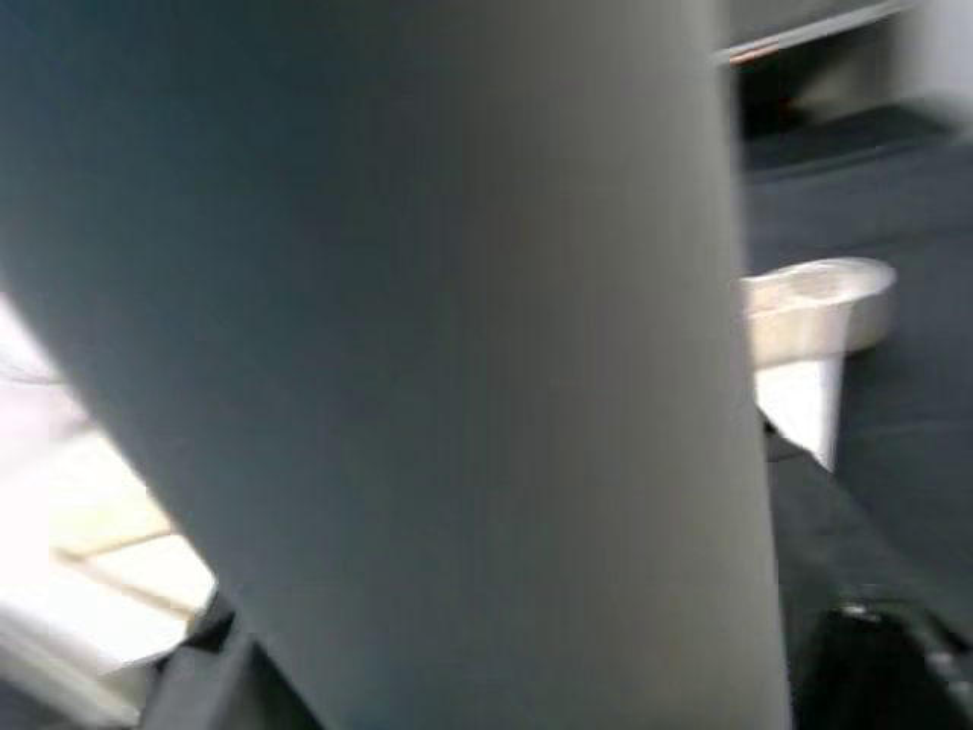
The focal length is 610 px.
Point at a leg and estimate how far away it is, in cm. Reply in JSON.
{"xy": [427, 365], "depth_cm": 3.8}
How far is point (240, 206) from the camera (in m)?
0.03
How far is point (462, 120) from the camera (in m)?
0.03
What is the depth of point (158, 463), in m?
0.04
